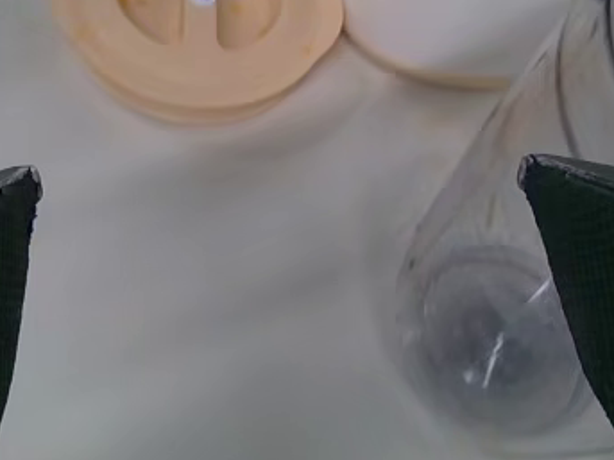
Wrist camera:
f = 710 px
Which lies at a shorter distance from the camera: the surface at <605, 383> or the surface at <138, 38>?
Options: the surface at <138, 38> | the surface at <605, 383>
=> the surface at <605, 383>
Work out how far the surface at <394, 167> is from the camera's viewpoint.
Options: 32.9 cm | 55.3 cm | 19.5 cm
=> 32.9 cm
Compute the depth of the surface at <426, 351> in camera coordinates.
Options: 19.7 cm | 29.1 cm
=> 29.1 cm
What is the depth value of the surface at <145, 165>?
Options: 29.5 cm | 19.3 cm | 68.9 cm | 45.1 cm
=> 29.5 cm
Compute the depth of the surface at <324, 138> in camera coordinates.
Options: 63.3 cm | 32.6 cm | 122.9 cm | 238.8 cm
=> 32.6 cm
Measure the surface at <287, 272> to the surface at <426, 351>, straight line.
Options: 6.2 cm | 13.1 cm
=> 6.2 cm
